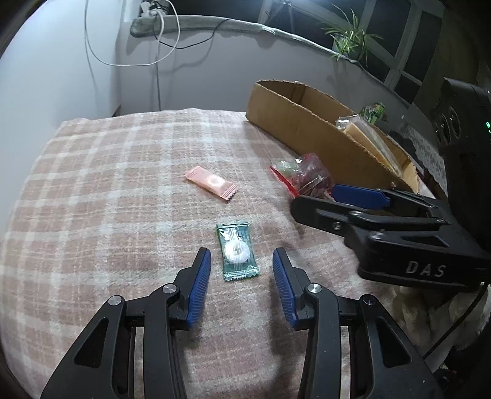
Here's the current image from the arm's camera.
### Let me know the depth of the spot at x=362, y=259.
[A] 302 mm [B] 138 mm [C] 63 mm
[C]

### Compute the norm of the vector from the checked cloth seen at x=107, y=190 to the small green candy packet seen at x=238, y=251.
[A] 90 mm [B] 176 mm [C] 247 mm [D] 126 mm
[D]

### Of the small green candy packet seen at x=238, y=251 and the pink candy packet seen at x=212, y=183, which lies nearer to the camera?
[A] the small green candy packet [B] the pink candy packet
[A]

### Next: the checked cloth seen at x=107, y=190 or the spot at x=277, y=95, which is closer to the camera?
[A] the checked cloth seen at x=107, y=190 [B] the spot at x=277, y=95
[A]

